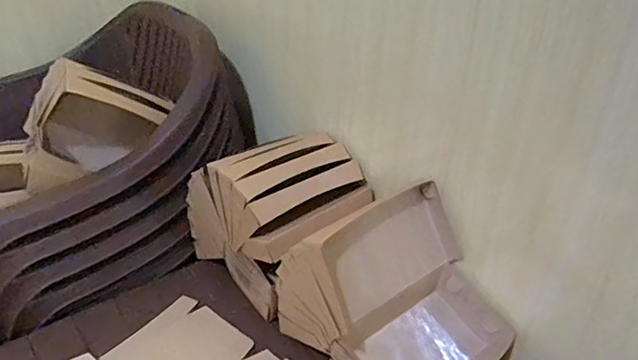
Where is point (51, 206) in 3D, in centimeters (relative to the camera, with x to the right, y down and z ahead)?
(-37.3, 3.7, 71.0)

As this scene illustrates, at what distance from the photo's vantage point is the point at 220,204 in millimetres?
678

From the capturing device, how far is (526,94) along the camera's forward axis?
1.579 feet

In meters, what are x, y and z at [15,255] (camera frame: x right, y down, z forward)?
(-0.410, 0.102, 0.689)

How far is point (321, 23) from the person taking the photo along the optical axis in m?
0.703

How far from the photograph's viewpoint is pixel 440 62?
555 millimetres

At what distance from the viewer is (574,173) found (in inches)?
18.82

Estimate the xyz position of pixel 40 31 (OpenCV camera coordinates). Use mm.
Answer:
(-616, -328, 1124)

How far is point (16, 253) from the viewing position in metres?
0.690

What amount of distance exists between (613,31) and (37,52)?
1136 mm

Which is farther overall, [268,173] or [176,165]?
[176,165]

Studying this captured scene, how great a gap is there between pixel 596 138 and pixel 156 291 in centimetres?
60.3

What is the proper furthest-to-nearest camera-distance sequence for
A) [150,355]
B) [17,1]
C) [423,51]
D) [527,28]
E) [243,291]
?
[17,1]
[243,291]
[150,355]
[423,51]
[527,28]

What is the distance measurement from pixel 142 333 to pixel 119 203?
19.4cm

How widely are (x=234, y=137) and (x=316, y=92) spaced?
198 millimetres

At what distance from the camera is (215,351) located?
0.642 m

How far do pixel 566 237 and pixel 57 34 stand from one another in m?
1.112

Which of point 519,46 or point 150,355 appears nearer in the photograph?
point 519,46

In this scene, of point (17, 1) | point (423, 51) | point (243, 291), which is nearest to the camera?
point (423, 51)

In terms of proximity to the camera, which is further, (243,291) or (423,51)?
(243,291)

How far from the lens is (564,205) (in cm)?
49.9

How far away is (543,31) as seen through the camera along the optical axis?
45.5cm

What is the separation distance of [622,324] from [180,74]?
73.5cm
